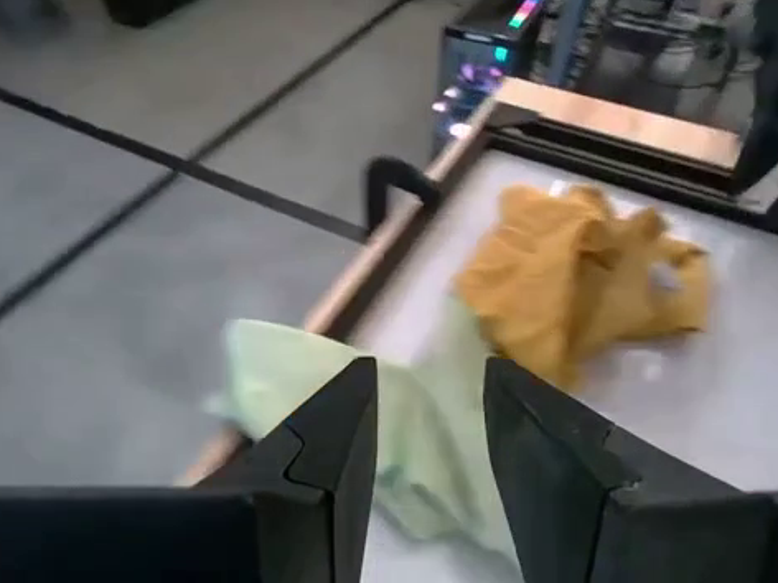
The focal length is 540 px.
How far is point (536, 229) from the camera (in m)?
0.46
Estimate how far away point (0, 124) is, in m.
2.35
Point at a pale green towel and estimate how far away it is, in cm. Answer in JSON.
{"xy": [437, 489], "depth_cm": 34.6}
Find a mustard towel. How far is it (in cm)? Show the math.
Pixel: (579, 280)
Opposite edges: (488, 236), (673, 333)
Size in the image = √((673 - 488)² + (333 - 236)²) = 209 px
True size ≈ 18.0 cm
Distance from the camera = focal length × true size / size in the image = 540 × 18.0 / 209 = 46.5 cm
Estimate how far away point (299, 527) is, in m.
0.04
